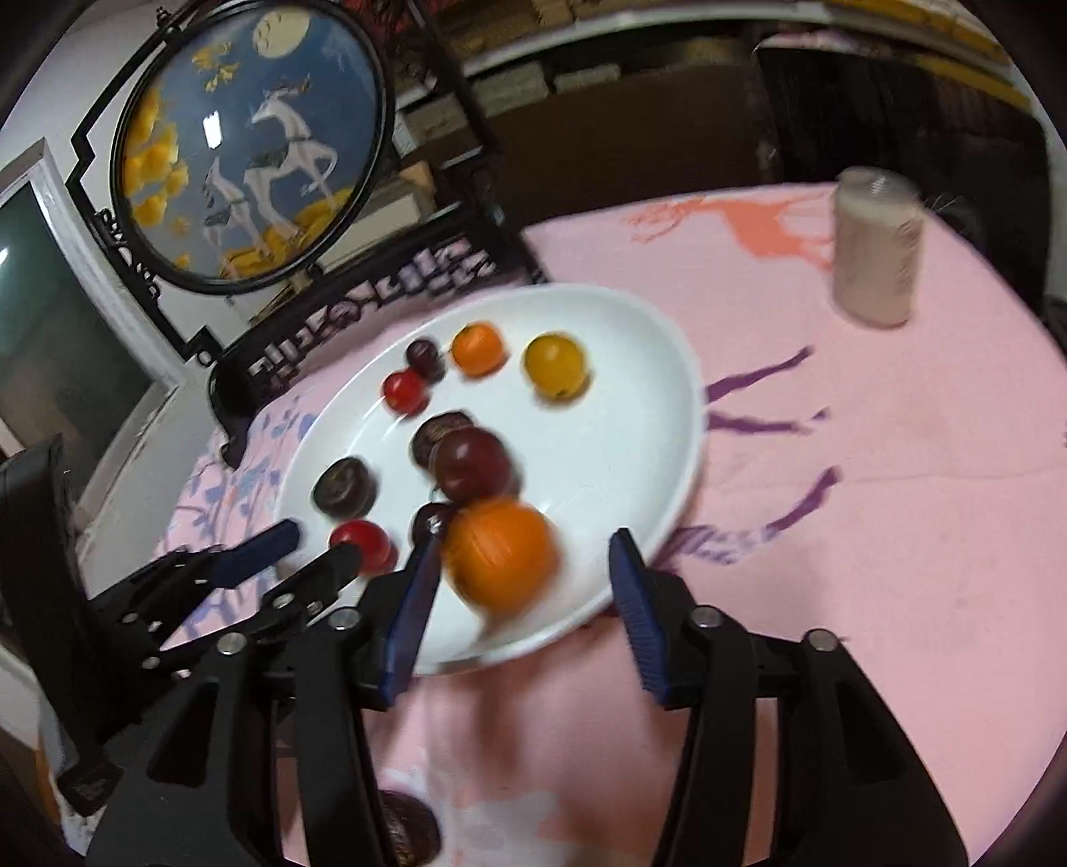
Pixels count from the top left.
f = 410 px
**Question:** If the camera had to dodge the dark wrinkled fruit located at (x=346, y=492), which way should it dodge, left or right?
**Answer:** Right.

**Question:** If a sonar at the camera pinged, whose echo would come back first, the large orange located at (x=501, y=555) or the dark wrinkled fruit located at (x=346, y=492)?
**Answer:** The large orange.

